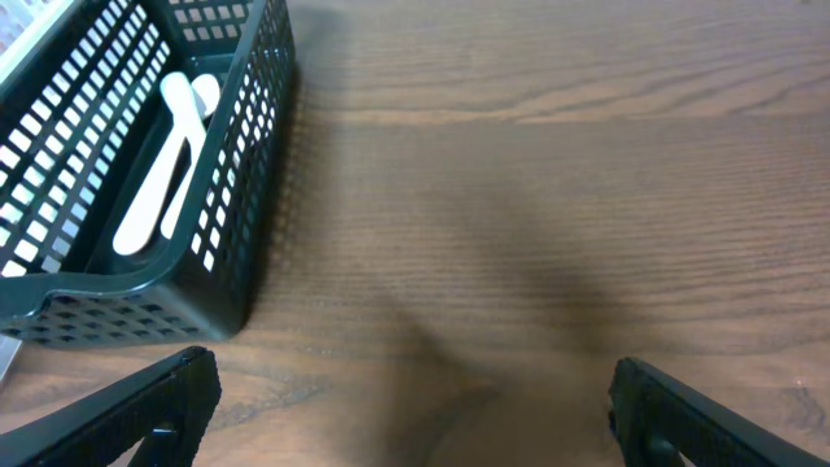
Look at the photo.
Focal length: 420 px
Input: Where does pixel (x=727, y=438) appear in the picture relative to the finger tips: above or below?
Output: Below
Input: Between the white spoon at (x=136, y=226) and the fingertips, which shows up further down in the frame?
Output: The fingertips
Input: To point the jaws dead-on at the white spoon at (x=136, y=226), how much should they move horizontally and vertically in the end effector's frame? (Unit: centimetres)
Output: Left: 17.2 cm / down: 3.3 cm
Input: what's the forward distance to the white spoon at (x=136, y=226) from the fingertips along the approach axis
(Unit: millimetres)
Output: 164 mm
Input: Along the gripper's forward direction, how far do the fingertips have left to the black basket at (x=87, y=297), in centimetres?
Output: 5.3 cm
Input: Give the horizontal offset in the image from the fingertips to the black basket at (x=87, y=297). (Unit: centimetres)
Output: Left: 11.6 cm
